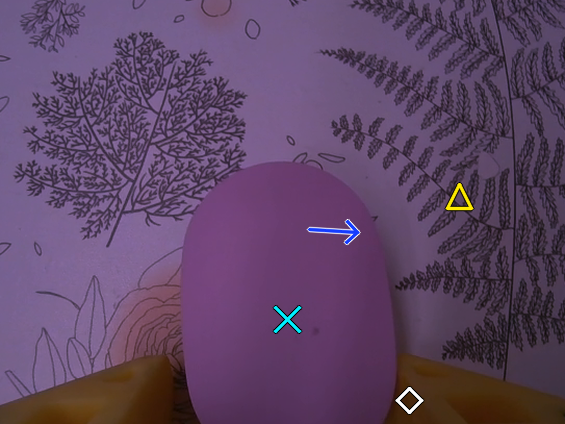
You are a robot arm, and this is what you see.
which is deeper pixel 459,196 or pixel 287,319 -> Pixel 459,196
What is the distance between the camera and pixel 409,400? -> 74 mm
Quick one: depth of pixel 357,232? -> 79 mm
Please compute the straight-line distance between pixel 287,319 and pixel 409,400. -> 27 mm
